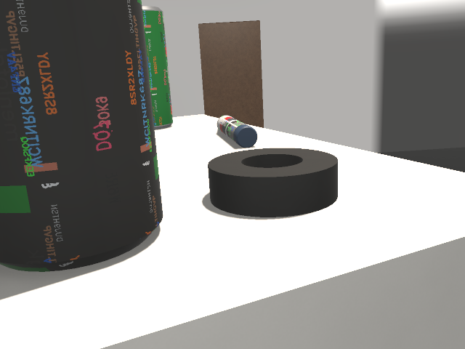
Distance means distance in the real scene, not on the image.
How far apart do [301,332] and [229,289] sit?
0.090ft

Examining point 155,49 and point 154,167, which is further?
point 155,49

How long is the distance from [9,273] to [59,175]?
4.4 cm

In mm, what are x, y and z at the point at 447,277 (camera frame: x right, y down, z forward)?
(82, 39, 164)

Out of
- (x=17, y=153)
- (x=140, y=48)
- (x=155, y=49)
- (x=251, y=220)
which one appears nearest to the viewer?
(x=17, y=153)

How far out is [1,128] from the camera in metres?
0.136

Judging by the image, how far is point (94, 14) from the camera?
13.8 centimetres

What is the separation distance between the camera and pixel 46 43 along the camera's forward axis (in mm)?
132

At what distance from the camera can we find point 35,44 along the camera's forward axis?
13.1cm

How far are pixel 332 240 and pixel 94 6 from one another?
0.119 m

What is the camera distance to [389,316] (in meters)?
0.154

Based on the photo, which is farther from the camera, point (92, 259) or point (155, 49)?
point (155, 49)

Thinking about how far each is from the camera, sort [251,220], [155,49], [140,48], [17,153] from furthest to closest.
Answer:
[155,49] > [251,220] > [140,48] > [17,153]

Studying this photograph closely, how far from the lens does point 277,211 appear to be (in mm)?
195

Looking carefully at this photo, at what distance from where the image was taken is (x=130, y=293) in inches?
5.37

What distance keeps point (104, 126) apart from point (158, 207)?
1.76 inches

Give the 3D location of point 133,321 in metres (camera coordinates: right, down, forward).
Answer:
(-0.028, 0.041, 0.120)

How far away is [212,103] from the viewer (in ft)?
10.014

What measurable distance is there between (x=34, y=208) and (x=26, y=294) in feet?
0.092

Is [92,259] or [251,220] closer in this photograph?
[92,259]

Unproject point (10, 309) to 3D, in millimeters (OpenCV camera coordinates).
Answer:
(-68, 41, 131)

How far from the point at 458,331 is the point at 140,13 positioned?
0.583ft

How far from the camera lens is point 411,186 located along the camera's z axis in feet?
0.753
